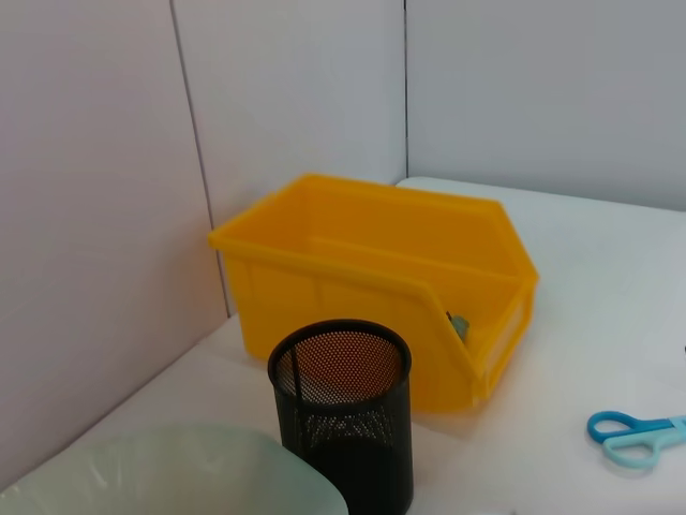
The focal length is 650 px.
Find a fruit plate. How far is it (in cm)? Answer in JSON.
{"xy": [183, 472], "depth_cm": 39.5}
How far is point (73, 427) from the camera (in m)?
0.478
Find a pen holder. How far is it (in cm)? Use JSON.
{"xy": [343, 420], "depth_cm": 34.7}
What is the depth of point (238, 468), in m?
0.392
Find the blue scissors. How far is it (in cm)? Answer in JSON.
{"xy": [632, 435], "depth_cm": 43.5}
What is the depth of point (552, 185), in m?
0.839
